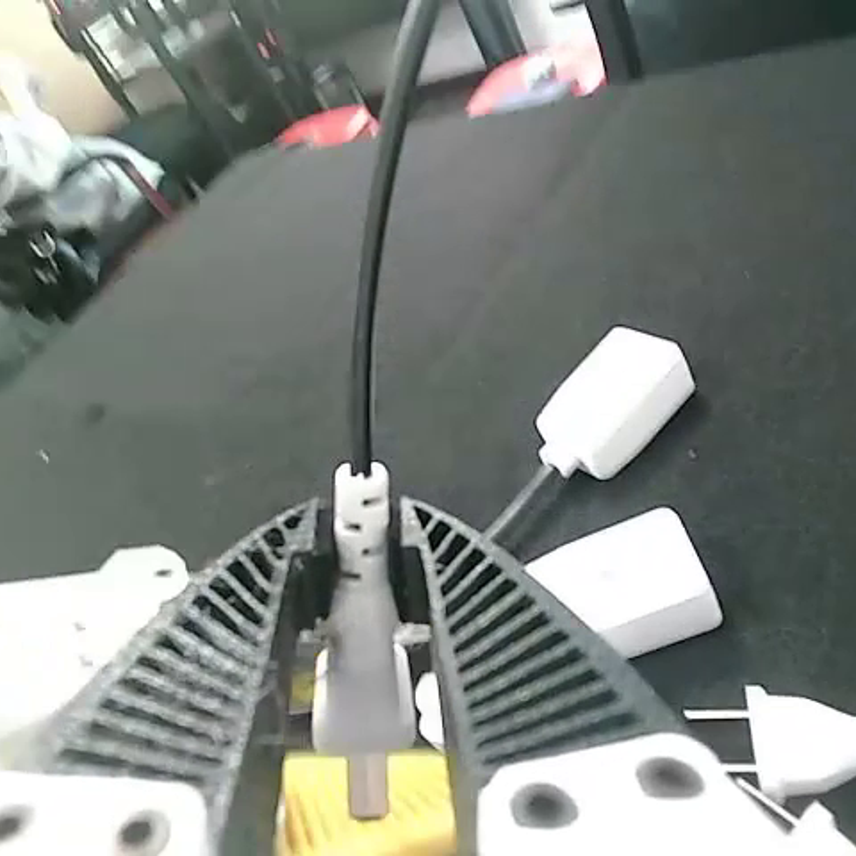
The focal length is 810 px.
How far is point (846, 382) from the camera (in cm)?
25.1
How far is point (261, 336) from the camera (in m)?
0.480
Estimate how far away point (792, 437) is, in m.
0.245
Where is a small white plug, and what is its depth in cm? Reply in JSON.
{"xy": [814, 748], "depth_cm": 17.4}
